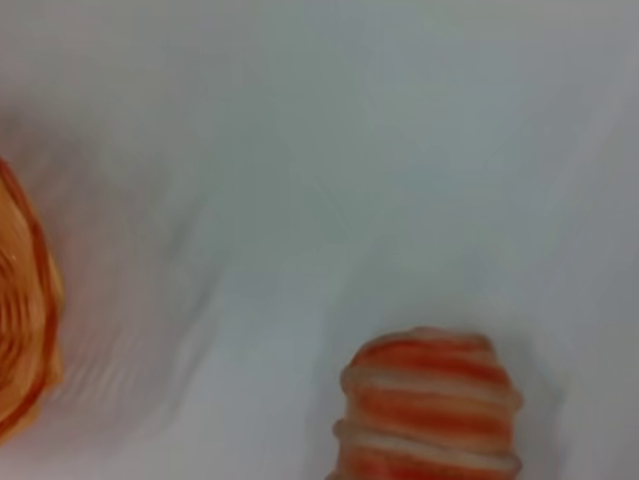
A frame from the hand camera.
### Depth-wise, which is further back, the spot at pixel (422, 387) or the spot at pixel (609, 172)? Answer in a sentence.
In this photo, of the spot at pixel (422, 387) and the spot at pixel (609, 172), the more distant one is the spot at pixel (609, 172).

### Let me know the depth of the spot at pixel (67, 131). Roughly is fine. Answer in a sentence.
From the viewpoint of this photo, the spot at pixel (67, 131) is 32 centimeters away.

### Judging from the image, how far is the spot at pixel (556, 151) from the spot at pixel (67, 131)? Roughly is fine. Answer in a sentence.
The segment joining the spot at pixel (556, 151) and the spot at pixel (67, 131) has a length of 20 centimeters.

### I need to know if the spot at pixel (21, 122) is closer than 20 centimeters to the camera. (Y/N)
N

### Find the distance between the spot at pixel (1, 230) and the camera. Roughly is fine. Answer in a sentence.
Seen from the camera, the spot at pixel (1, 230) lies at a depth of 29 centimeters.

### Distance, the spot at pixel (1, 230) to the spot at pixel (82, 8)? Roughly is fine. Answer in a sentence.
In the real scene, the spot at pixel (1, 230) and the spot at pixel (82, 8) are separated by 11 centimeters, point to point.

